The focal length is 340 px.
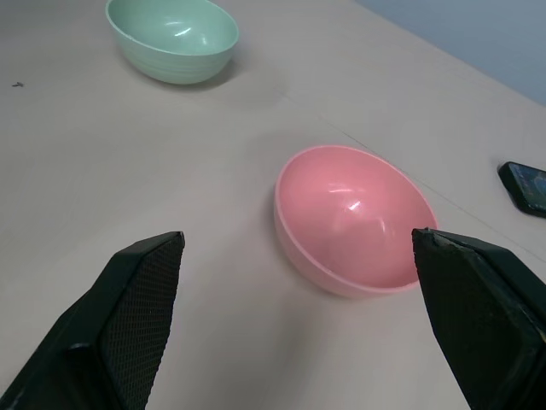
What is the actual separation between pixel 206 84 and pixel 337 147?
0.183 meters

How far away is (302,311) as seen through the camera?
0.822 ft

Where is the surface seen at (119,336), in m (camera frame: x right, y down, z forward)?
(-0.028, 0.024, 0.062)

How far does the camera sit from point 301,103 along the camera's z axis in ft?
1.350

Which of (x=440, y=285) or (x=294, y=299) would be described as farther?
(x=294, y=299)

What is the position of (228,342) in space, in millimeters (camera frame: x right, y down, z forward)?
(-27, 91, 223)

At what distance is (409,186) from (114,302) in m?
0.269

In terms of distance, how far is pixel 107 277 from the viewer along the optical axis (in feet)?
0.227

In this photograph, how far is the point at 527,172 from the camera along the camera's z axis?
1.396ft

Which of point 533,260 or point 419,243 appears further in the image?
point 533,260

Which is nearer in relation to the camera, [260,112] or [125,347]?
[125,347]

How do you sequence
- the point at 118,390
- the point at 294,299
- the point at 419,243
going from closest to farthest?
the point at 118,390
the point at 419,243
the point at 294,299

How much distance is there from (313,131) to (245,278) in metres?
0.204

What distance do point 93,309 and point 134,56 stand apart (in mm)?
324

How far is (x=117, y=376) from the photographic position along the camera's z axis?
0.201 feet

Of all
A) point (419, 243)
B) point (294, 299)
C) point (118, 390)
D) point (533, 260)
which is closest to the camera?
point (118, 390)

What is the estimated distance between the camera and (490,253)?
0.073m

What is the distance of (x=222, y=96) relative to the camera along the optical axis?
378 millimetres

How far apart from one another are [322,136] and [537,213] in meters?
0.273

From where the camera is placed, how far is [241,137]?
347 millimetres

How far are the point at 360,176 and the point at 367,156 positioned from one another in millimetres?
18

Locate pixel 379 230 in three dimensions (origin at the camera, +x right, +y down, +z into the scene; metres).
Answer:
(0.096, 0.022, 0.294)

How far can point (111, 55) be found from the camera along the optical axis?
36.7cm
